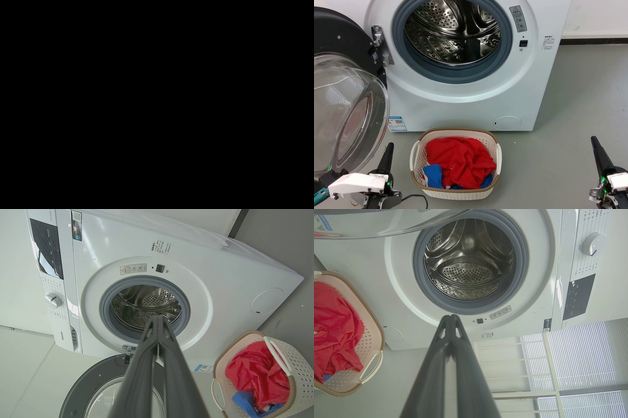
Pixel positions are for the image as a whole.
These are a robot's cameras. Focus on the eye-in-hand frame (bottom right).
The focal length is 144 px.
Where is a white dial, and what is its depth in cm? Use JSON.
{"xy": [593, 244], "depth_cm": 34.8}
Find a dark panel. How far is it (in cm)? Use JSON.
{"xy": [577, 296], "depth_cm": 45.5}
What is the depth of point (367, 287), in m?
0.490
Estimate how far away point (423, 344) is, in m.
0.650
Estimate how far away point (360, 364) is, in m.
0.432
